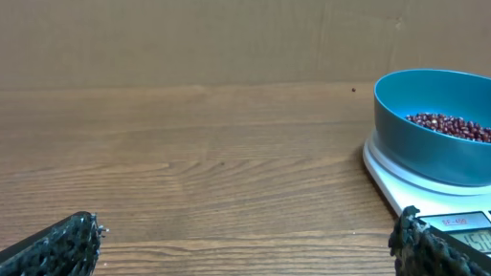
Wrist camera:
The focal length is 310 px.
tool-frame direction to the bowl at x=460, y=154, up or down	down
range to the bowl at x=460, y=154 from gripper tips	25.1cm
